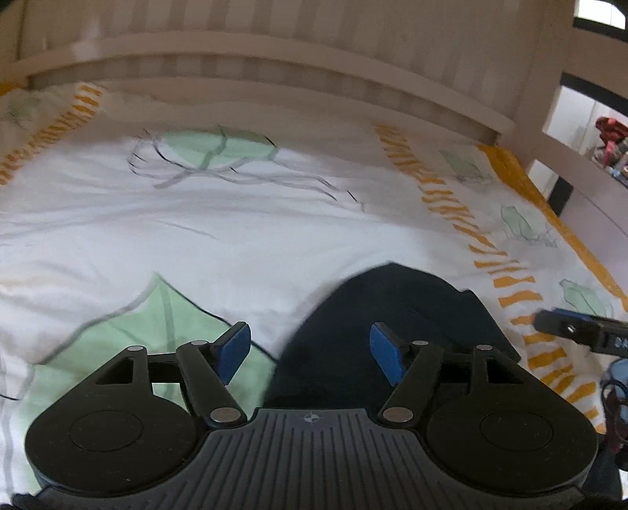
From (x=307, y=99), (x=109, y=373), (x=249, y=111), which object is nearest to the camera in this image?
(x=109, y=373)

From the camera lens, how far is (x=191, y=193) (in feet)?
1.065

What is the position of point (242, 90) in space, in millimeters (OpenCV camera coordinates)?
(-181, -454, 667)

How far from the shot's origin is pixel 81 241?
0.725 ft

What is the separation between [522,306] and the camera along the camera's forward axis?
0.302 meters

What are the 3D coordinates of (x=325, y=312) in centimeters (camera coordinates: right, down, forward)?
(1.3, 4.3, 24.4)

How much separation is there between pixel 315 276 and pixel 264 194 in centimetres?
13.4

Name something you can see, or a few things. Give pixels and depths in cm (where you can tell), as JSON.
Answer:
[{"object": "patterned bedsheet", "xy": [236, 235], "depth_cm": 28.2}, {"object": "dark garment", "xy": [397, 314]}]

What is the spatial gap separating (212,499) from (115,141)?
0.589 meters

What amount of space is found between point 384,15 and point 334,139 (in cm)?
47.6

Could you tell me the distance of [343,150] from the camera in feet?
1.791

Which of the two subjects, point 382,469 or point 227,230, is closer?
point 382,469

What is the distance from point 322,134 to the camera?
582 millimetres

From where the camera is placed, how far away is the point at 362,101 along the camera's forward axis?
0.750 metres

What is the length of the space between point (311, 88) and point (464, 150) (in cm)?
49.6

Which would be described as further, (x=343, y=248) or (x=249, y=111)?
(x=249, y=111)

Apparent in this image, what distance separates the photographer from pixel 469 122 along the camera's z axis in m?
0.830

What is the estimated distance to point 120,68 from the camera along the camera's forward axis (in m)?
0.569
